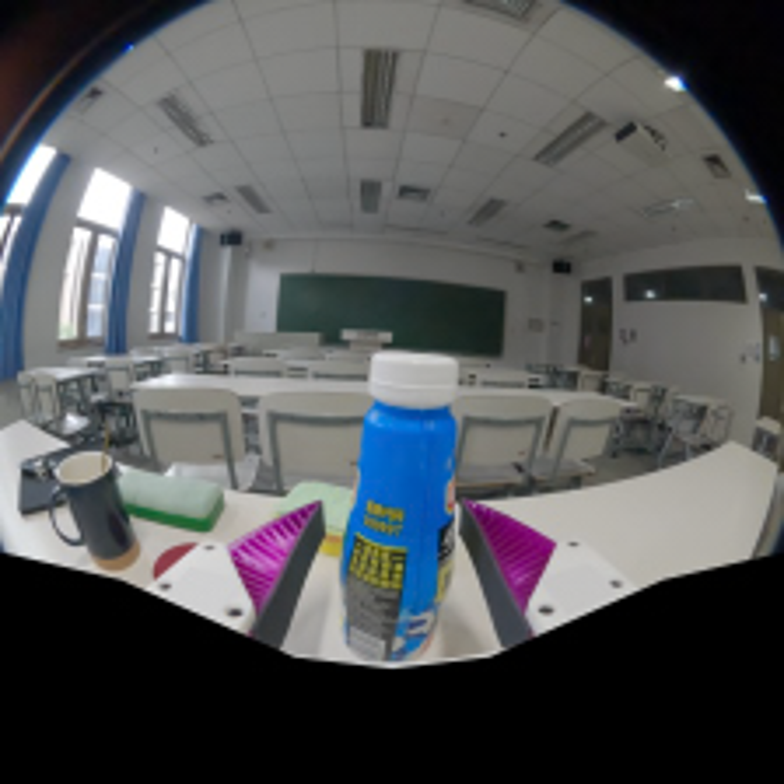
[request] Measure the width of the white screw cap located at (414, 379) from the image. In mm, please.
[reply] 20 mm
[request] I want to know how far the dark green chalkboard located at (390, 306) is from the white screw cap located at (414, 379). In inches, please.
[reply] 229.8 in
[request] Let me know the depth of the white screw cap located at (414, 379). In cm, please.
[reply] 11.7 cm
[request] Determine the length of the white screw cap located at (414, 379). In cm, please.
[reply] 3.4 cm
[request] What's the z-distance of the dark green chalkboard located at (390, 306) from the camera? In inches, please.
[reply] 225.4 in
